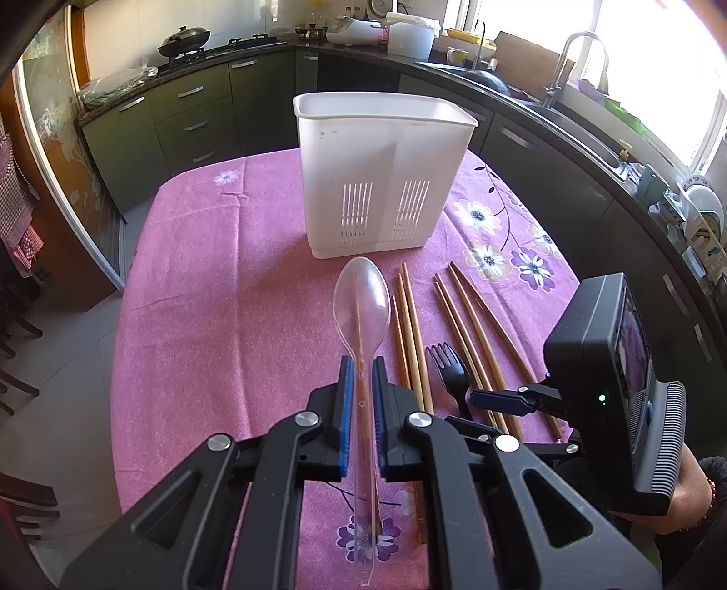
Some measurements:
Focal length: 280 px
(1) I wonder if the point at (181, 434) is further away from the camera than the point at (570, 214). Return a boolean.
Solution: False
(2) How far does the point at (581, 201) lie from the point of view of this shot (metres)?
Solution: 0.518 meters
(3) distance camera the point at (259, 403)
(Unit: metres)
Solution: 0.205 meters
